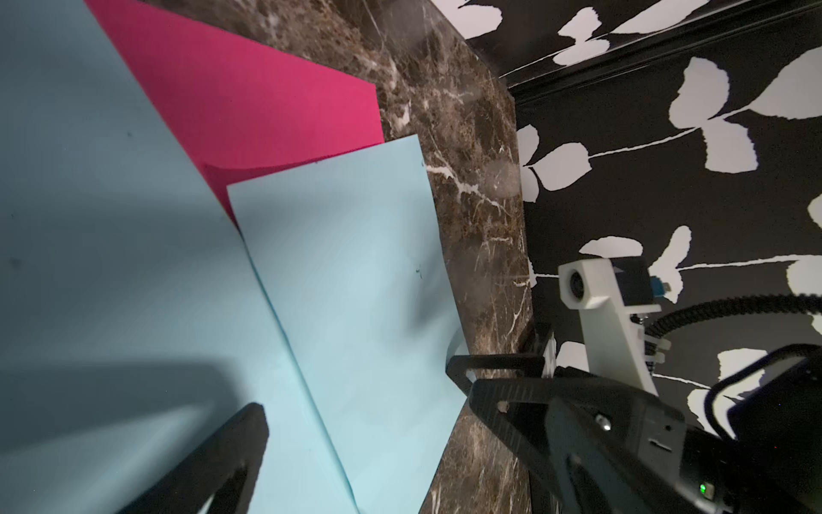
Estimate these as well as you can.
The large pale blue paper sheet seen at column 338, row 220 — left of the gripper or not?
Yes
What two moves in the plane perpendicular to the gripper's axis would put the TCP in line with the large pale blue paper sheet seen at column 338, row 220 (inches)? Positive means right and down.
-1.3, -1.4
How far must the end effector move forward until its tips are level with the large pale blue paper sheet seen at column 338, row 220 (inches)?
2.8
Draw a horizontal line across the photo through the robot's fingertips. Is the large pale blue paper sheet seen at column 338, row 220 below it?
No
